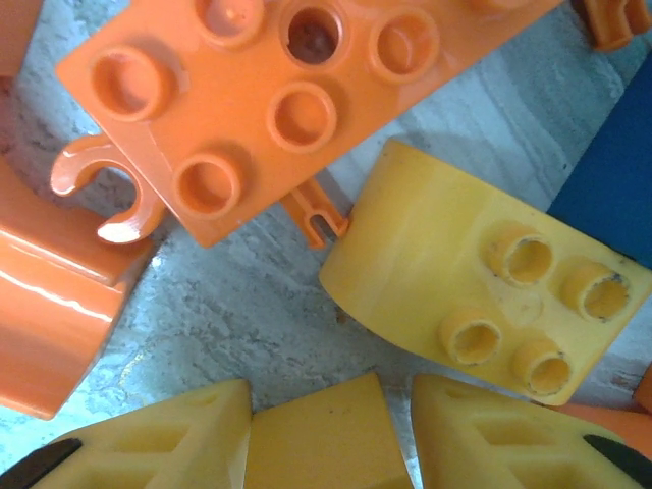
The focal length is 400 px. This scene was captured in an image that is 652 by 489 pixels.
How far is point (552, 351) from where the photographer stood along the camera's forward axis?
0.221ft

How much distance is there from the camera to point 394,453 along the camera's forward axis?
7.3cm

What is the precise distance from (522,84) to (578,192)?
24 millimetres

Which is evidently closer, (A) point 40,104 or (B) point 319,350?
(A) point 40,104

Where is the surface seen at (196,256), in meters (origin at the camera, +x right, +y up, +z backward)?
(-0.027, -0.002, -0.081)

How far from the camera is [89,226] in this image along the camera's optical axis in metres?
0.07

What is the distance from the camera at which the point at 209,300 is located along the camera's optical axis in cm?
8.4

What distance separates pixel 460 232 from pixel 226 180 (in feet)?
0.12

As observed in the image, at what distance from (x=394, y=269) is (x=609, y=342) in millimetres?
43

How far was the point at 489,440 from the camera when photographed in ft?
0.23

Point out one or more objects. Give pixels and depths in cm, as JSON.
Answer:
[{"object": "small yellow brick", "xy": [316, 413], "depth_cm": 8.8}]

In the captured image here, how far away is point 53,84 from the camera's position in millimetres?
68

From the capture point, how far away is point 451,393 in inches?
3.12

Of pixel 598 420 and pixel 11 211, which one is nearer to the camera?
pixel 11 211

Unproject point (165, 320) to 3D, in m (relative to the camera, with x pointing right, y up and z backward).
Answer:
(-0.035, -0.016, -0.085)

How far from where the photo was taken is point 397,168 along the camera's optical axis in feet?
0.23
